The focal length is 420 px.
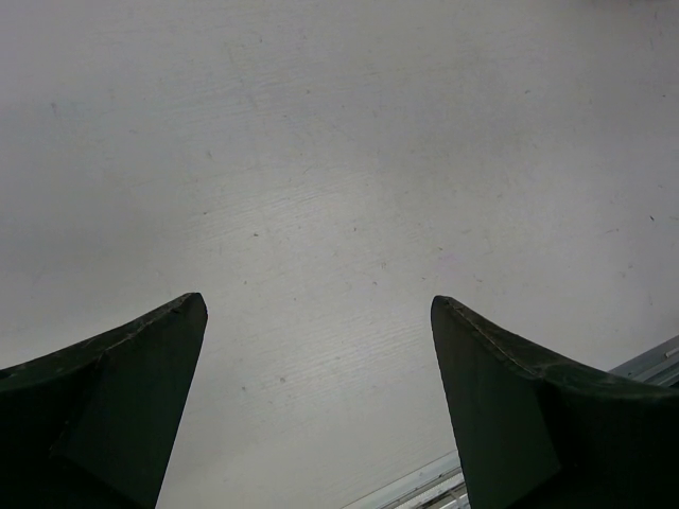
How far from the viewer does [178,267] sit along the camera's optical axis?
1.158 ft

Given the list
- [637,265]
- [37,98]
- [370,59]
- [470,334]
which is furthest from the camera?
[637,265]

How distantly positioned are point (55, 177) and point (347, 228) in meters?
0.249

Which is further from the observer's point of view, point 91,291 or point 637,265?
point 637,265

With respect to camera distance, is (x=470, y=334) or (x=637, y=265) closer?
(x=470, y=334)

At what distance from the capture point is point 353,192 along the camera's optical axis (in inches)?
15.89

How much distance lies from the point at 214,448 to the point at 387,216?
0.862 feet

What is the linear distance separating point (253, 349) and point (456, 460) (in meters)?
0.240

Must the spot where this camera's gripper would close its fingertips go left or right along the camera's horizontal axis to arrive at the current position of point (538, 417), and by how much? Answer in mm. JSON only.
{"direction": "right", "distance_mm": 41}

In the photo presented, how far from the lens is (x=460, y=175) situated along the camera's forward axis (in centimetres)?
44.1

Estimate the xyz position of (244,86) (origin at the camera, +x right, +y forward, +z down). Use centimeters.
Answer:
(-7.9, 37.8, -15.7)

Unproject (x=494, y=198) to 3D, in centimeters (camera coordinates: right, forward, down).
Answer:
(17.8, 45.2, -6.5)

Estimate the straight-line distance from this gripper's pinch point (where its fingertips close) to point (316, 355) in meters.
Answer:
0.247

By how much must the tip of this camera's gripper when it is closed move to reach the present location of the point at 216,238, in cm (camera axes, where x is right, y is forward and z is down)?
(-9.5, 21.4, -3.5)

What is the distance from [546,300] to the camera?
46.6 cm

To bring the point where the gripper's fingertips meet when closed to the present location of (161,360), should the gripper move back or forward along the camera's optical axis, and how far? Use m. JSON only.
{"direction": "back", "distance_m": 0.034}

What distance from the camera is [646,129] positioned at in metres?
0.527

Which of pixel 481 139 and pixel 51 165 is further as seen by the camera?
pixel 481 139

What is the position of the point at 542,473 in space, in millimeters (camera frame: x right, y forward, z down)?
(36, 71, 37)

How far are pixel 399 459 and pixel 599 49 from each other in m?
0.539

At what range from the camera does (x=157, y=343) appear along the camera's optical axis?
0.368ft

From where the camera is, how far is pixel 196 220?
0.360 metres

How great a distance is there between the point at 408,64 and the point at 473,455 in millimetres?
413

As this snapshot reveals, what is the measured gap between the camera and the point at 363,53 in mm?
415

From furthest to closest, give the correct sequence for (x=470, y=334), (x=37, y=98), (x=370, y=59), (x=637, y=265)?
(x=637, y=265) > (x=370, y=59) > (x=37, y=98) > (x=470, y=334)

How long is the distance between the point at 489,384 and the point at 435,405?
1.153 feet

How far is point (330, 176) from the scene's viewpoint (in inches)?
15.66
